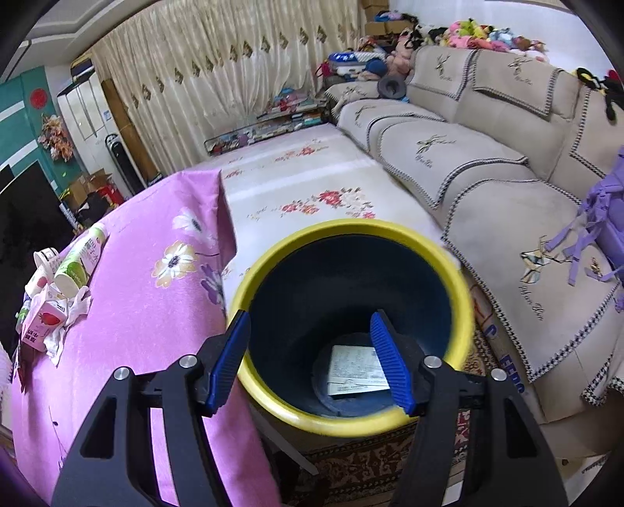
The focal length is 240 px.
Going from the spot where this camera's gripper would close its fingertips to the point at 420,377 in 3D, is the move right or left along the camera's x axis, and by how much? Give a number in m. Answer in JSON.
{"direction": "right", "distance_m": 0.037}

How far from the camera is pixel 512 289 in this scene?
46.9cm

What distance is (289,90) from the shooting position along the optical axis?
218.2 cm

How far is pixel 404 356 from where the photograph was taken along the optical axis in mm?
79

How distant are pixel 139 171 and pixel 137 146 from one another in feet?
1.089

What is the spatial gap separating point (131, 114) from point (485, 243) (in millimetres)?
3273

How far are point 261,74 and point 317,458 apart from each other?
303.3 centimetres

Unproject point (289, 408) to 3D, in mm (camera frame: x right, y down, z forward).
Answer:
(-15, 116, 156)

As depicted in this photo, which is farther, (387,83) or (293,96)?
(293,96)

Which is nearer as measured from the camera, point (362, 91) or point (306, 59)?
point (362, 91)

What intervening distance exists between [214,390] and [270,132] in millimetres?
2430

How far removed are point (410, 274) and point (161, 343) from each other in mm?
270

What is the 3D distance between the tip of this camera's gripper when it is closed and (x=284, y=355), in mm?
204

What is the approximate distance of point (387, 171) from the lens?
1.263 m

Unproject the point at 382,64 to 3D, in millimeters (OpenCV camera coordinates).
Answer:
(619, -1619, 1485)

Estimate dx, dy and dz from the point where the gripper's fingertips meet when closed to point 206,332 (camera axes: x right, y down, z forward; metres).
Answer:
(-0.088, 0.028, 0.053)

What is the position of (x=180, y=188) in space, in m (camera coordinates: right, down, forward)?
(-0.215, -0.112, 0.348)

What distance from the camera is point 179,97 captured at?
192.9 cm

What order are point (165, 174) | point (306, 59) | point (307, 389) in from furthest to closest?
point (165, 174)
point (306, 59)
point (307, 389)

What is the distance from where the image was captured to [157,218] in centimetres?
30.2

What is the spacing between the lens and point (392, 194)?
1100 millimetres

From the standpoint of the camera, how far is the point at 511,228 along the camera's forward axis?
1.608ft

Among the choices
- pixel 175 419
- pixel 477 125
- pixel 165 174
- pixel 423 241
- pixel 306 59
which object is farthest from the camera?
pixel 165 174

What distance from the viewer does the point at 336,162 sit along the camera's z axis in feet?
4.775

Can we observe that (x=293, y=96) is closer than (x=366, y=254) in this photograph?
No

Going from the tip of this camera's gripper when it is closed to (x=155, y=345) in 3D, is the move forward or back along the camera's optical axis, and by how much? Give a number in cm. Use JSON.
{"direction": "forward", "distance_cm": 4.0}

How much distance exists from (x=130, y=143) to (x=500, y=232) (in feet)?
10.147
